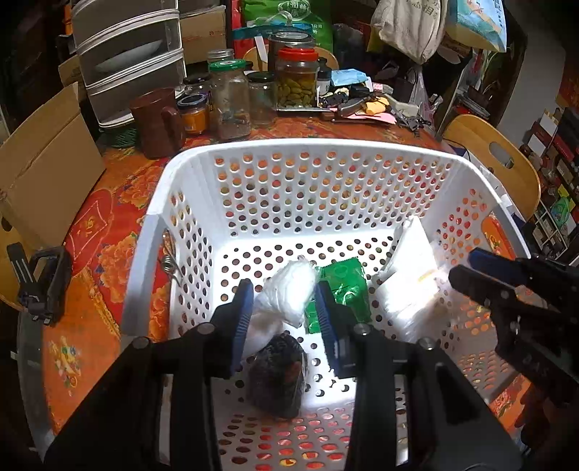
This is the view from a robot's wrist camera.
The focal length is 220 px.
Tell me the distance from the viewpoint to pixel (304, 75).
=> About 387 mm.
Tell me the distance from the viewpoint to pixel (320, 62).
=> About 472 mm.
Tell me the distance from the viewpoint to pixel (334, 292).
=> About 198 mm.
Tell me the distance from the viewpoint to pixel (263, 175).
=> About 188 mm.
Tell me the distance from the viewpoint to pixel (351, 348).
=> About 70 mm.
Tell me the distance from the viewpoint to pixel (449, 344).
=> About 171 mm.
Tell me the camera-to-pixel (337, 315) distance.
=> About 87 mm.
